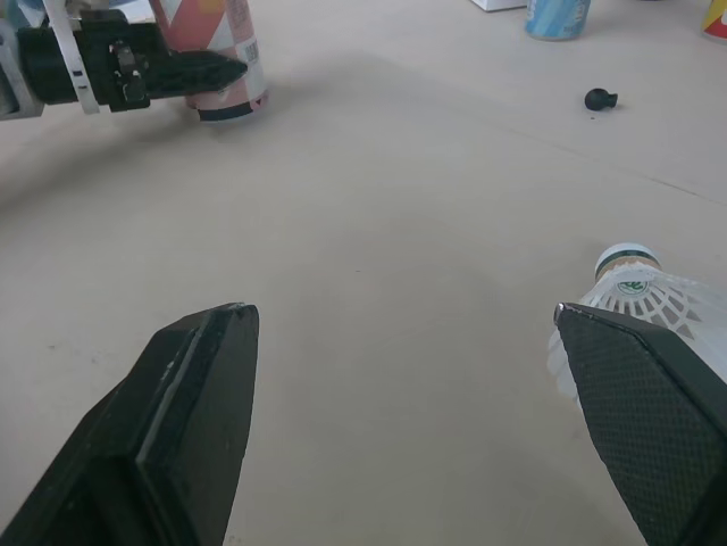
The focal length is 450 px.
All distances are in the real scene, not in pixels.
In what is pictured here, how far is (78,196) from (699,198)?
0.372 meters

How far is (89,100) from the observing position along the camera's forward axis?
287mm

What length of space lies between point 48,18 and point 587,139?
353 millimetres

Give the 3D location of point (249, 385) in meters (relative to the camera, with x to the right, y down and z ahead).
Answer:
(-0.023, 0.022, 0.091)

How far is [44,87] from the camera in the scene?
11.13 inches

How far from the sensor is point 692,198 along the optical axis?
237 mm

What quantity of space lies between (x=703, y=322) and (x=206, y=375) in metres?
0.183

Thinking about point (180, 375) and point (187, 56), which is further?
point (187, 56)

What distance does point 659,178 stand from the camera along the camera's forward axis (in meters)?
0.254

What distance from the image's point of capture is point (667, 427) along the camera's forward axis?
6.5cm

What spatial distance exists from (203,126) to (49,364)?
208 mm

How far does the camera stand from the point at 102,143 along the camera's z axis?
0.332m

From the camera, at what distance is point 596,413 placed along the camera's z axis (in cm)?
8.5

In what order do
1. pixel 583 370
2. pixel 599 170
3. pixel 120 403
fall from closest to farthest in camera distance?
pixel 120 403
pixel 583 370
pixel 599 170

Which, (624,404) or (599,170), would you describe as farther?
(599,170)

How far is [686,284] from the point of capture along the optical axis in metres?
0.166

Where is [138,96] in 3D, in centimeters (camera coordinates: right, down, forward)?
(-14.9, -11.9, 29.2)

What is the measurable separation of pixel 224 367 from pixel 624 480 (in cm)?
7.1

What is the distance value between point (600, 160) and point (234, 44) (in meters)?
0.255

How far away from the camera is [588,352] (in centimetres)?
8.8

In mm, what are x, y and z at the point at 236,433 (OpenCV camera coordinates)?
(-23, 28, 79)

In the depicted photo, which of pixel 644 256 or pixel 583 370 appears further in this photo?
pixel 644 256

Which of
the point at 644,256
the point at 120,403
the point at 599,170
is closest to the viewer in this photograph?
the point at 120,403
